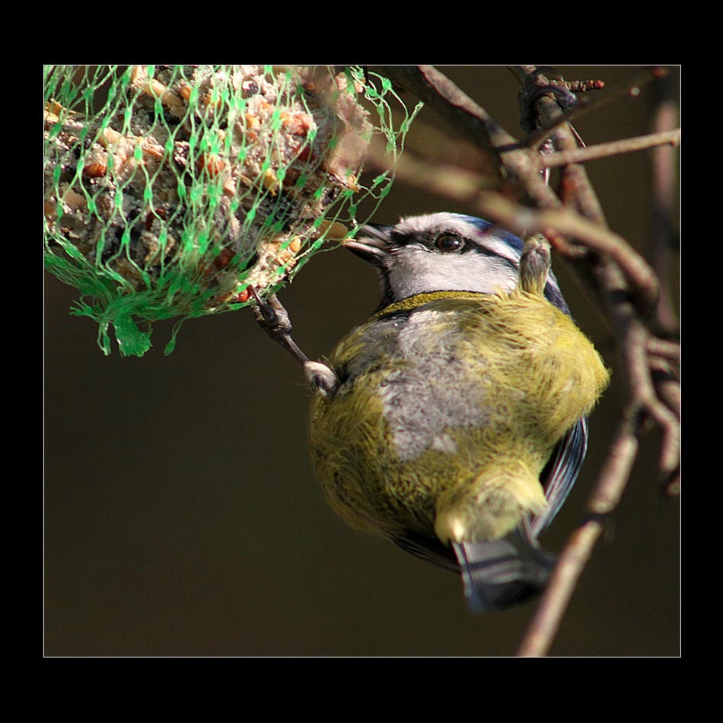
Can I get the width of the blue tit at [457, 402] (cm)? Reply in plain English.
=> About 5.8 centimetres.
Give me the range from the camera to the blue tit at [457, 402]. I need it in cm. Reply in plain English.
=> I'd say 27.1 centimetres.
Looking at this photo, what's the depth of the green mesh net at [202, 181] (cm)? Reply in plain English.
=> 24.5 centimetres or so.
